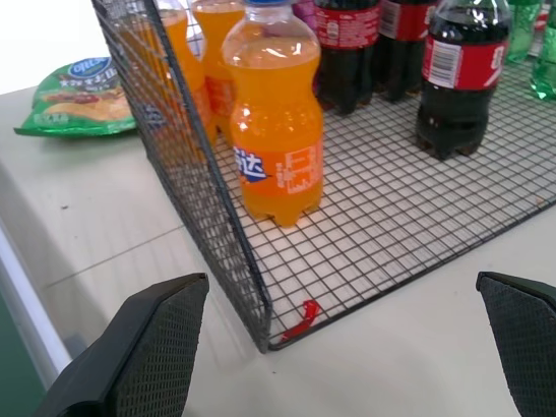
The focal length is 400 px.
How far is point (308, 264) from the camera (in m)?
0.267
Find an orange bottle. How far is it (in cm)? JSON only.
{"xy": [271, 51], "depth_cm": 21.7}
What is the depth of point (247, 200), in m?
0.286
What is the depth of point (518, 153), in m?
0.350
